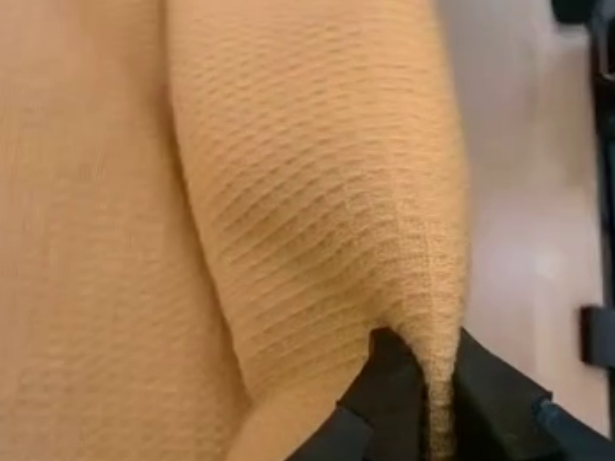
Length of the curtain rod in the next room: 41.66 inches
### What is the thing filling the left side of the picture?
A yellow-orange textured cloth

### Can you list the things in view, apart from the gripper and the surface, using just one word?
Cloth

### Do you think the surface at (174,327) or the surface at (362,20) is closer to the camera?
the surface at (362,20)

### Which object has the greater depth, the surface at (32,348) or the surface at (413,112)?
the surface at (32,348)

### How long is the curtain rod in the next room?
The curtain rod in the next room is 41.66 inches long.

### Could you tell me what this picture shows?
It is a close-up of a folded, textured yellow-orange fabric over a pale surface, with dark gripper parts at the bottom edge.

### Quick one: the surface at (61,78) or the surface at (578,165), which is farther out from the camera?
the surface at (578,165)

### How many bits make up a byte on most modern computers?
Eight bits

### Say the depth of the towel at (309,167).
120 millimetres

